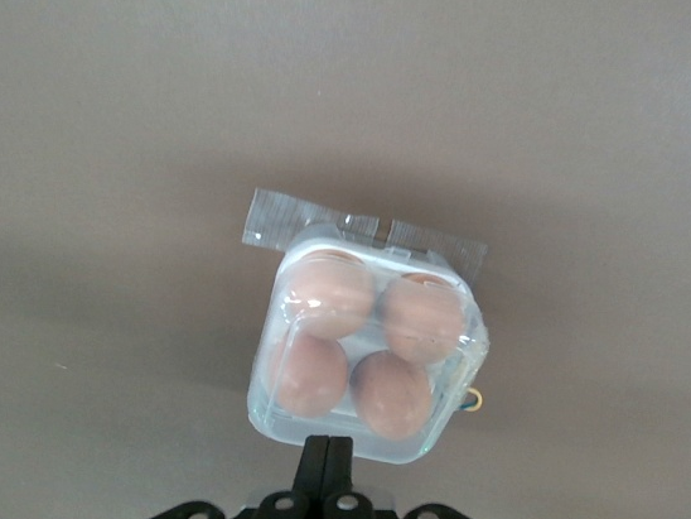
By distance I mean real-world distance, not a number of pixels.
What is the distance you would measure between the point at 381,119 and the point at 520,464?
0.839 feet

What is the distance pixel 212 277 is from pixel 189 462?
135 millimetres

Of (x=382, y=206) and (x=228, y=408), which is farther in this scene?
(x=228, y=408)

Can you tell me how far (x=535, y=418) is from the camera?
12.69 inches

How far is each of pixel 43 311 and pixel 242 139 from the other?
0.486ft

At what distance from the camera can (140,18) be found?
22.5cm

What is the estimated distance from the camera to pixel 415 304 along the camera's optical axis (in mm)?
243

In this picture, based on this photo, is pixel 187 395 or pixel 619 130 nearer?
pixel 619 130

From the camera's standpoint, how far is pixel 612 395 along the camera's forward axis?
32.0cm

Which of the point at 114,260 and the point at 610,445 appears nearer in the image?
the point at 114,260

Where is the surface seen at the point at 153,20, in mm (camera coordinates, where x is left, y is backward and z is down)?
(86, -225, -107)

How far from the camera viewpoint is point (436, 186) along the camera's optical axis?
0.854 ft

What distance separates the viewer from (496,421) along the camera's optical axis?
320 millimetres

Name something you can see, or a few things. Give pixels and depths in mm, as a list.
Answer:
- box [368, 357]: 262 mm

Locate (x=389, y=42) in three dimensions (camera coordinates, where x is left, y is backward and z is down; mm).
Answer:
(-21, -234, -102)

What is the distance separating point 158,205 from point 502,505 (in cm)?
31.4

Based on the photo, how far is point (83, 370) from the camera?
0.288m

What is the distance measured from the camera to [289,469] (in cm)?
32.6
